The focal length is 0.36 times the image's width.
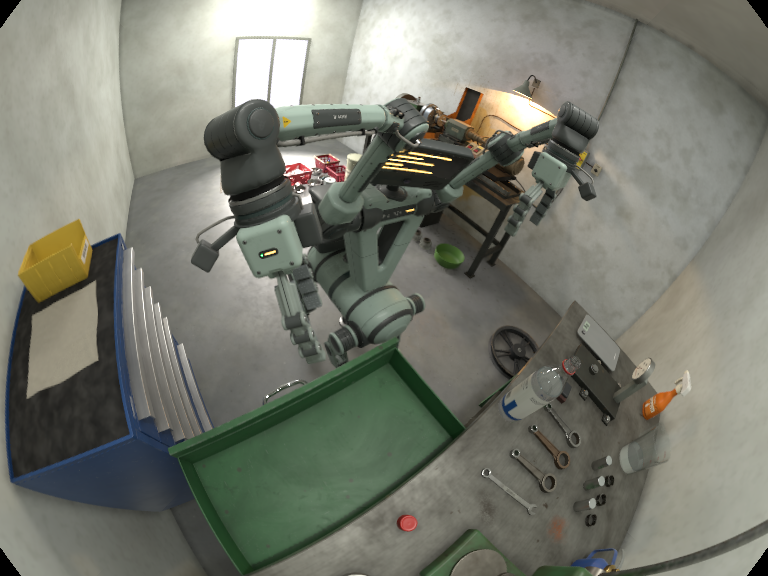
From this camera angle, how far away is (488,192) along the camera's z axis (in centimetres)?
184.6

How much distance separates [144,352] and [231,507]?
45.0cm

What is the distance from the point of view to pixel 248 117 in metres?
0.170

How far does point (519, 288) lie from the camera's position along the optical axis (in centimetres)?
244.5

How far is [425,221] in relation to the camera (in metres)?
2.704

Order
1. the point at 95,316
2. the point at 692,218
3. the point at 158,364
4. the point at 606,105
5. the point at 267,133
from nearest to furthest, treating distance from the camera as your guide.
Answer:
the point at 267,133 < the point at 95,316 < the point at 158,364 < the point at 692,218 < the point at 606,105

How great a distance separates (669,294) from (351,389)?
230.4cm

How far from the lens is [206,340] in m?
1.439

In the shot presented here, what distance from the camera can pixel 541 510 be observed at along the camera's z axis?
42.1cm

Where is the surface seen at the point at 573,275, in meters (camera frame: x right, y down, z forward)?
(1.694, -0.112, 2.100)

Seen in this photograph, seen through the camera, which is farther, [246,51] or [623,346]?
[246,51]

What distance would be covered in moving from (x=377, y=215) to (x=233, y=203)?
57.7 cm

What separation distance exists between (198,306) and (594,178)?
308.0cm

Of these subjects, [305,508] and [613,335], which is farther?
[613,335]

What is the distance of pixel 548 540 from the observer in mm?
365

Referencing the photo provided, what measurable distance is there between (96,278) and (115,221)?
1.888 metres

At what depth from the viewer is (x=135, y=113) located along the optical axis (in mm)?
1907

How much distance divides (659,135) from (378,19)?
351.9cm

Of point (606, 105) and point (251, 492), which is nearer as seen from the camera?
point (251, 492)

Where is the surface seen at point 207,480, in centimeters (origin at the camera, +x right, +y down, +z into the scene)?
(-41.7, 45.4, 45.5)

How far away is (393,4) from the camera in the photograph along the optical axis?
7.285 ft

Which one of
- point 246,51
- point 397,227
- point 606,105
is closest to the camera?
point 397,227

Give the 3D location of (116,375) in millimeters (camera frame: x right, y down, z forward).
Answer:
(-558, 182, 370)
